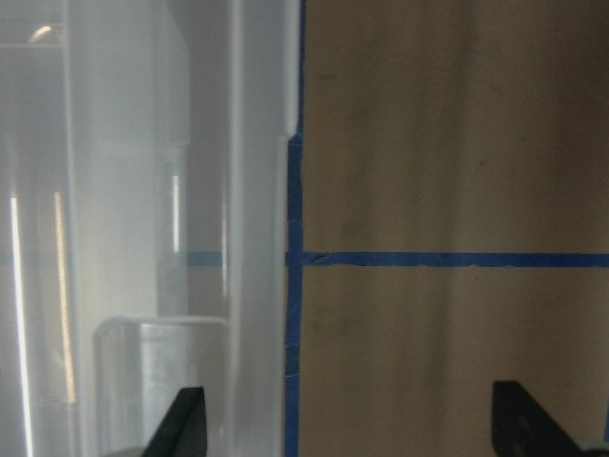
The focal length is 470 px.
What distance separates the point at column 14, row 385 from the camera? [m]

0.312 m or so.

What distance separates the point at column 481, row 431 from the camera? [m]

0.346 m or so.

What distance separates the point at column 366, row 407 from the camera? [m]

0.341 m or so.

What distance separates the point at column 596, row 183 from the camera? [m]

0.317 m or so.

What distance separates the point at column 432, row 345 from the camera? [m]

0.334 m or so.

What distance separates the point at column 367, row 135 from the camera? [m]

0.308 m or so.

